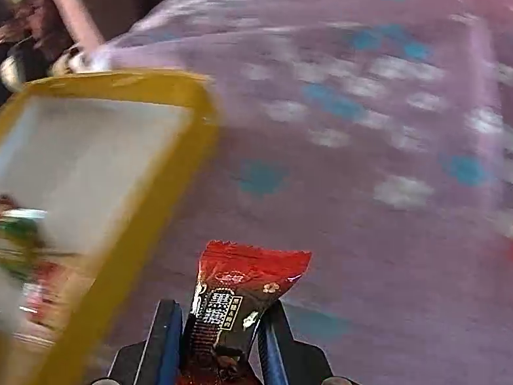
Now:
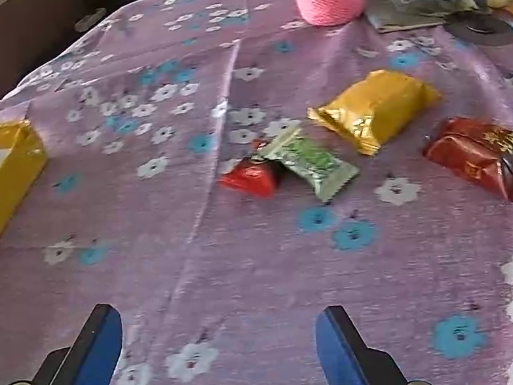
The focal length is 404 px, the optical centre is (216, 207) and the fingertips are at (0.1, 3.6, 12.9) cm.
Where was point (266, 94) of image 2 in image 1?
out of view
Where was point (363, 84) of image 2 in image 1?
out of view
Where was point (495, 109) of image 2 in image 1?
out of view
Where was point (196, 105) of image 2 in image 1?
[443, 103]
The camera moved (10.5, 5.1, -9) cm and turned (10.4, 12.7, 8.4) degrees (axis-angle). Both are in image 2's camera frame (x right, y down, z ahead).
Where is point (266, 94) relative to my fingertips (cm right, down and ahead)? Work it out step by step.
In image 1: out of view, so can't triangulate
Depth ≈ 33.5 cm
Right of the camera ≈ 4.3 cm
Down from the camera ≈ -9.7 cm
Offset = (right, down, depth) - fingertips = (4.3, -9.7, 33.5) - (0.1, 3.6, 12.9) = (4.2, -13.3, 20.6) cm
Between the fingers? no
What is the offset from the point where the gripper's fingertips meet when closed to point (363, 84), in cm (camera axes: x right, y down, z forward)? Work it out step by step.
In image 1: out of view, so can't triangulate
Depth ≈ 26.6 cm
Right of the camera ≈ 10.5 cm
Down from the camera ≈ -8.8 cm
Offset = (right, down, depth) - fingertips = (10.5, -8.8, 26.6) - (0.1, 3.6, 12.9) = (10.4, -12.4, 13.7) cm
Between the fingers? no
